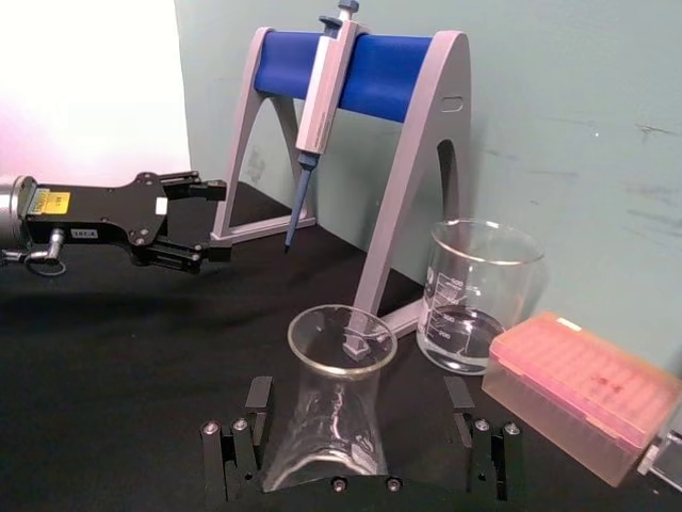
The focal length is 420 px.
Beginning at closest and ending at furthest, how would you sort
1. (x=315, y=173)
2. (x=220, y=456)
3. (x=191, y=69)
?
1. (x=220, y=456)
2. (x=315, y=173)
3. (x=191, y=69)

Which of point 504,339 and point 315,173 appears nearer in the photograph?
point 504,339

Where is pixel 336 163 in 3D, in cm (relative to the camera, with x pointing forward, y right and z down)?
(60.0, -0.3, -13.2)

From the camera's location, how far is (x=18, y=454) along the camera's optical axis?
0.28 m

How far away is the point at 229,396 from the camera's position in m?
0.33

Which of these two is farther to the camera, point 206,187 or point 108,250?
point 108,250

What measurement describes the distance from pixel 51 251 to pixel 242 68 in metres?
0.56

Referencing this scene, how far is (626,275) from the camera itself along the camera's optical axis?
33.6 cm

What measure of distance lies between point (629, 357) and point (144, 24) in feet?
3.38

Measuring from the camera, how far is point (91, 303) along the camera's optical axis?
1.419 feet

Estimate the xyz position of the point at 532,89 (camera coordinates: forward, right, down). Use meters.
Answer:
(0.361, 0.168, -0.145)

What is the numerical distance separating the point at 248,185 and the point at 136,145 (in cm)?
35.7

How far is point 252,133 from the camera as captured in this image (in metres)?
0.77

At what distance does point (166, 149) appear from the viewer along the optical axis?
3.362 ft

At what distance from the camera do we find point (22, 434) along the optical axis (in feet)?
0.95

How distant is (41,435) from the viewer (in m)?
0.29

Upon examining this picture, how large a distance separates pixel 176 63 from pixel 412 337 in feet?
2.87

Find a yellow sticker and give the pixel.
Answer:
[48,202]
